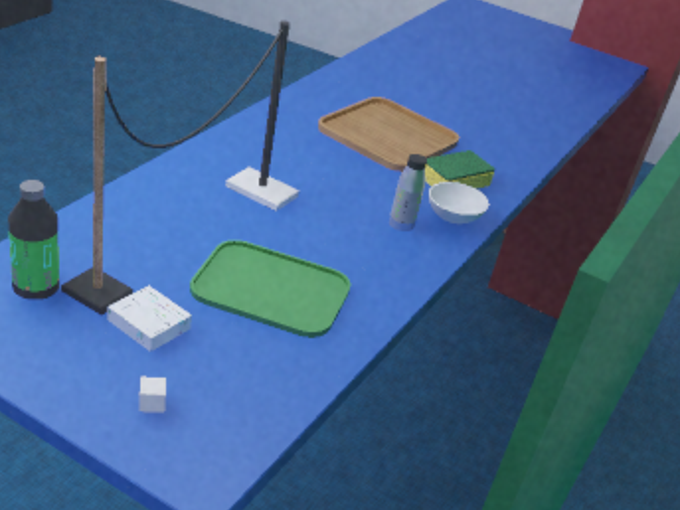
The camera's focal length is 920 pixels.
[request] does the camera sit more than 1 m from the tray located at (388,133)
[reply] yes
[request] Which one is less deep in the scene, the bottle located at (408,194) or the box located at (149,319)? Reply in plain English.
[reply] Looks like the box.
[request] how far pixel (422,451) from the tray located at (388,133)
I need it in meters. Reply in plain English.
[reply] Straight line: 0.83 m.
[request] Is pixel (279,261) nearer the camera than pixel (422,451) is?
[reply] yes
